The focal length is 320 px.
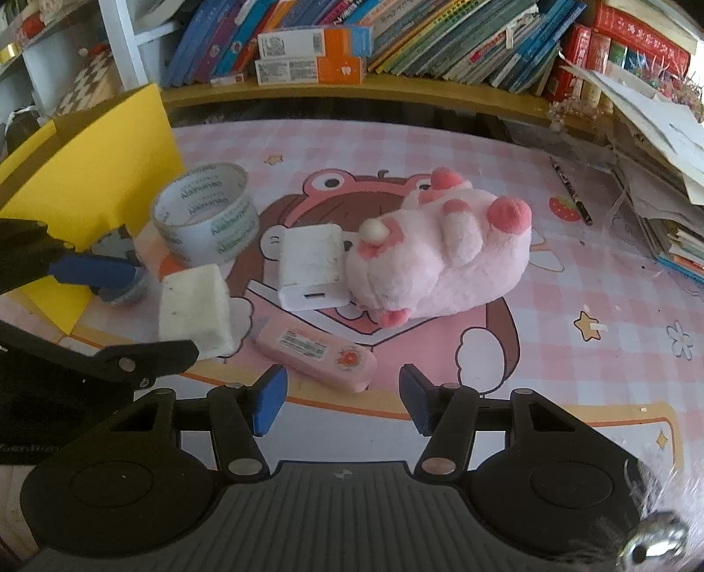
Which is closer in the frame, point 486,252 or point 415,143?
point 486,252

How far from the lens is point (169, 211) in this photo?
24.5 cm

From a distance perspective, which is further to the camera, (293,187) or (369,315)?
(293,187)

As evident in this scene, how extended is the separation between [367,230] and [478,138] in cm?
27.8

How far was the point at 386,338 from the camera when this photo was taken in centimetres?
19.5

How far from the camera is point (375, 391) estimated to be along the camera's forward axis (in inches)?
6.91

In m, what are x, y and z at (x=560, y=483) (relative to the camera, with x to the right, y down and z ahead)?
(0.039, 0.034, 0.041)

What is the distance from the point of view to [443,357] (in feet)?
0.608

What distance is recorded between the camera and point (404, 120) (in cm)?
52.5

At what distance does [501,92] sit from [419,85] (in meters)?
0.123

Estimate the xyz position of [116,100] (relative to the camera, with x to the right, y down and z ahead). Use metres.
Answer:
(-0.233, -0.201, 0.239)

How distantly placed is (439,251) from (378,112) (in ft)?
1.577

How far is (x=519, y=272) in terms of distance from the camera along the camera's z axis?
16.2 centimetres

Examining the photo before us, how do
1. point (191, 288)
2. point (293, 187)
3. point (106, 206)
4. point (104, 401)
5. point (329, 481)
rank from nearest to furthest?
point (329, 481) → point (104, 401) → point (191, 288) → point (106, 206) → point (293, 187)

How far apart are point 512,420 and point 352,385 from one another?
0.333 ft

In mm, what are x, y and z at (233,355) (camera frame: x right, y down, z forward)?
(-65, 38, 193)

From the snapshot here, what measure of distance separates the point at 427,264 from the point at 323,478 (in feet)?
0.405

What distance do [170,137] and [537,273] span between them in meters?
0.356

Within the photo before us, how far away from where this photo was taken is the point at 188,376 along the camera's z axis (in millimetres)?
184

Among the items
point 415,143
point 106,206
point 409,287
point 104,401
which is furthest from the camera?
point 415,143

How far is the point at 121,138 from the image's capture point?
21.5 centimetres

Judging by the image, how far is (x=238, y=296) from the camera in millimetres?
219

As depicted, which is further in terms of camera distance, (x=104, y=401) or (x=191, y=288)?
(x=191, y=288)
